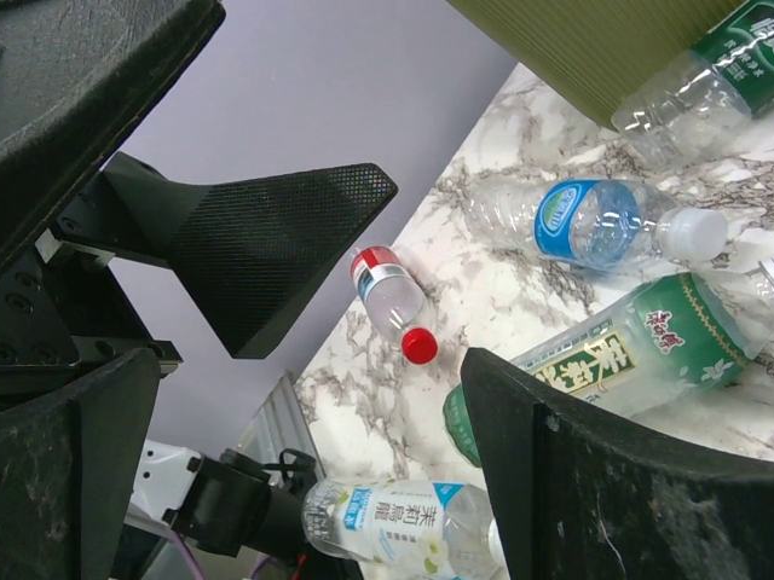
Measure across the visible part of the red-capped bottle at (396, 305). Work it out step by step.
Actual size ≈ 6.4 cm
Edge pixels: (371, 322), (422, 288)
Size in the image = √((422 − 371)² + (322 − 288)²) = 61 px
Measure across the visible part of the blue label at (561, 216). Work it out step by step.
Actual size ≈ 5.7 cm
Edge pixels: (550, 256), (572, 180)
Size in the image = √((572 − 550)² + (256 − 180)²) = 79 px
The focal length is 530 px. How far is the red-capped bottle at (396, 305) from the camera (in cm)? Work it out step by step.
Distance from the camera = focal length × actual size / size in the image = 530 × 6.4 / 61 = 55.6 cm
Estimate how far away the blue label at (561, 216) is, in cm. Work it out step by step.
Distance from the camera = focal length × actual size / size in the image = 530 × 5.7 / 79 = 38.2 cm
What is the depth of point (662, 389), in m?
0.277
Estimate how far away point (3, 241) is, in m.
0.079
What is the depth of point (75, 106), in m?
0.072
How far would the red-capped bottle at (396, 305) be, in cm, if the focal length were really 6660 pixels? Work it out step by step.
Distance from the camera = focal length × actual size / size in the image = 6660 × 6.4 / 61 = 698.8 cm
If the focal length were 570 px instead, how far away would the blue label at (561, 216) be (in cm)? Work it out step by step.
Distance from the camera = focal length × actual size / size in the image = 570 × 5.7 / 79 = 41.1 cm
